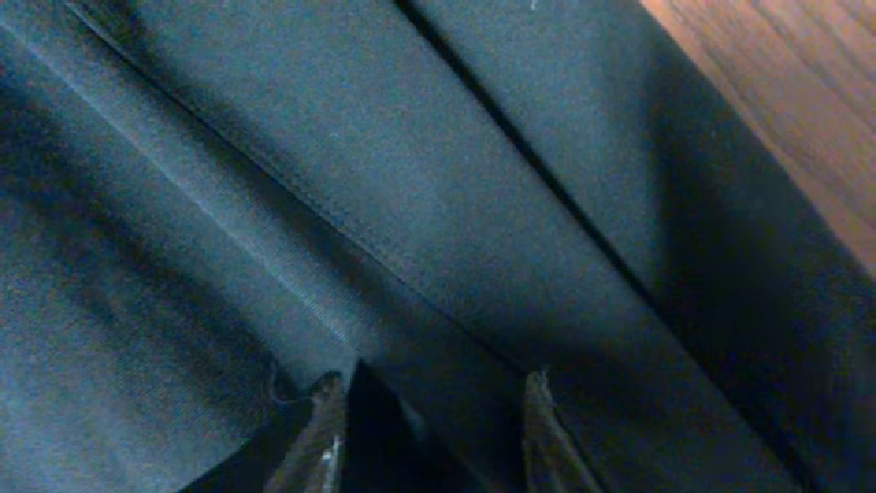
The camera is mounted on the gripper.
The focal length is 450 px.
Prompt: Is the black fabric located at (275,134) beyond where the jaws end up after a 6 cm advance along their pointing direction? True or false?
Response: false

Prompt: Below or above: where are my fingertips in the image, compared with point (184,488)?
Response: above

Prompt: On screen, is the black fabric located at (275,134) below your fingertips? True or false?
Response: false

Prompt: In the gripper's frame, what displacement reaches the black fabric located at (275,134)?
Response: left 3.7 cm, up 5.1 cm, forward 3.3 cm

